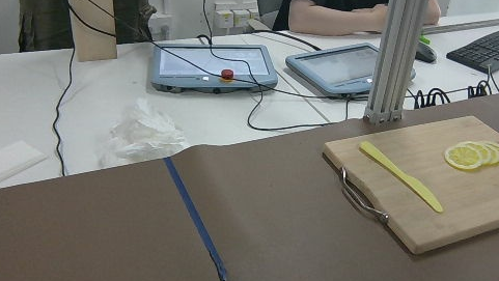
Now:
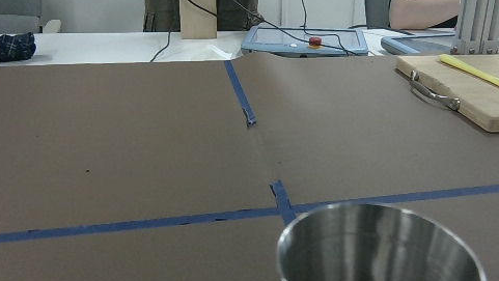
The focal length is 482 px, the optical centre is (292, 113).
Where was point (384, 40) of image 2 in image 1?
[289, 61]
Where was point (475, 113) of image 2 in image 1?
[402, 234]
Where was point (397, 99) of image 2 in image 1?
[335, 209]
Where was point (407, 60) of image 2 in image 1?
[333, 150]
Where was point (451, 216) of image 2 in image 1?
out of view
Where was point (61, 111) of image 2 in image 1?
out of view
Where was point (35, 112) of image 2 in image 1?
out of view
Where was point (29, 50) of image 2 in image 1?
out of view
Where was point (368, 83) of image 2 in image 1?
[305, 184]
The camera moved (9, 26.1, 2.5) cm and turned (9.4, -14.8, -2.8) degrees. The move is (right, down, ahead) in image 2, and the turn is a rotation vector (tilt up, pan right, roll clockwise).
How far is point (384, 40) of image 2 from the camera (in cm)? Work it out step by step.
Match in image 1: (289, 61)
Lens distortion: small
Without the rotation = (289, 61) rotated by (-9.4, 14.8, 2.8) degrees = (417, 143)
Disparity in y = 143 - 40 = 103 px
Pixels from centre = 143 - 113 = 30 px
Depth = (focal length · move down - pixels from centre · move ahead) / disparity = (482 · 26.1 - 30 · 2.5) / 103 = (12580.2 - 75) / 103 = 12505.2 / 103 = 121.4 cm
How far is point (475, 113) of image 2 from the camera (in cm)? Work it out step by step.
Match in image 1: (402, 234)
Lens distortion: small
Without the rotation = (402, 234) rotated by (-9.4, 14.8, 2.8) degrees = (547, 350)
Disparity in y = 350 - 113 = 237 px
Pixels from centre = 350 - 113 = 237 px
Depth = (focal length · move down - pixels from centre · move ahead) / disparity = (482 · 26.1 - 237 · 2.5) / 237 = (12580.2 - 592.5) / 237 = 11987.7 / 237 = 50.6 cm
